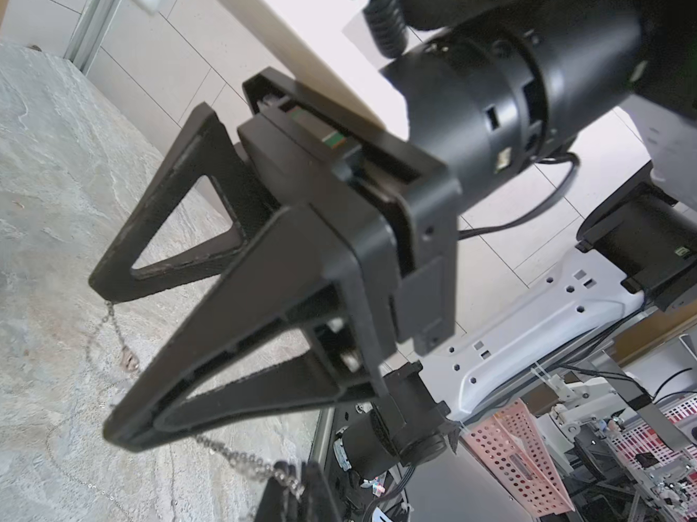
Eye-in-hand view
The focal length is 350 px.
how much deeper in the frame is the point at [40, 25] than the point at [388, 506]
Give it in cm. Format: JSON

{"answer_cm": 11.1}

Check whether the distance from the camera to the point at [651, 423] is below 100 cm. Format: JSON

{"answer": true}

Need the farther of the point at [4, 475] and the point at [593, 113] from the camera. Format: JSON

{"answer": "point at [4, 475]"}

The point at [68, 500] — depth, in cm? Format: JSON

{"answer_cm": 19.7}

